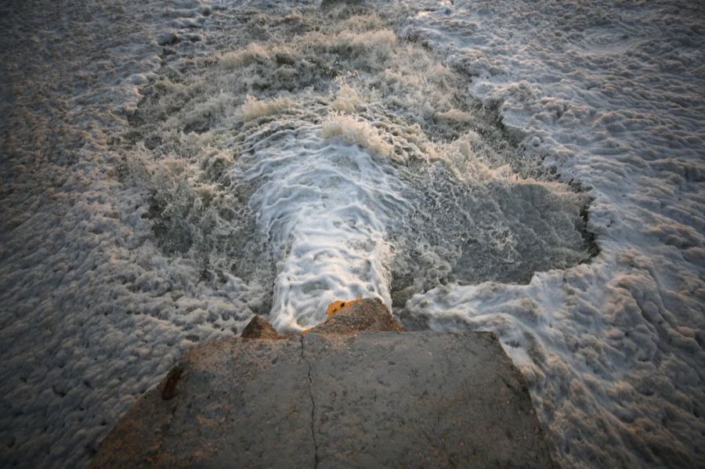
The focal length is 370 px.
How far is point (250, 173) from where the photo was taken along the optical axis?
4133 mm

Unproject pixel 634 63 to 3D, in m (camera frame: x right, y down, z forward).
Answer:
(3.75, -2.27, 4.96)

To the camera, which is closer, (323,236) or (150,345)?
(150,345)

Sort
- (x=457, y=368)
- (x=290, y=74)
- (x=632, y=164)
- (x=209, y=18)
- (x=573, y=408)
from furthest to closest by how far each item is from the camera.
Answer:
(x=209, y=18)
(x=290, y=74)
(x=632, y=164)
(x=573, y=408)
(x=457, y=368)

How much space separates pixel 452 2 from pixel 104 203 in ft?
21.7

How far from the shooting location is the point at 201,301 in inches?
119

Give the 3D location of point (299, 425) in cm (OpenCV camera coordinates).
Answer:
(-24, 87, 169)

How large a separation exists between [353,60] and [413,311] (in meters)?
4.29

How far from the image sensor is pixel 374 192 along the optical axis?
151 inches

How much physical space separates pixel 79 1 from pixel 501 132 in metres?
7.67

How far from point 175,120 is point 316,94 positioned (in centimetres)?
187

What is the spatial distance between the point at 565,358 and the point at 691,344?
88cm

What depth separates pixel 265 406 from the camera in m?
1.76

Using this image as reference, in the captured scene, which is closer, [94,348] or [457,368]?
[457,368]

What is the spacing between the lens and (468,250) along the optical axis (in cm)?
348

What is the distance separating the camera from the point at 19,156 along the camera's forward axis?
4031 mm

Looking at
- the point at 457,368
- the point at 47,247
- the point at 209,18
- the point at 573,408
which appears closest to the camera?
the point at 457,368

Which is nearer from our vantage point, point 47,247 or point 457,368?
point 457,368

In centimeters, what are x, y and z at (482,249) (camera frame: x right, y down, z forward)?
(121, 14, 349)

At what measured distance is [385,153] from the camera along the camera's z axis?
4.21 metres

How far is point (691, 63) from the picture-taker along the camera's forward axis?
479 cm

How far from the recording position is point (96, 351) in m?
2.58

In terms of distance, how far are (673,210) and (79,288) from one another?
513cm
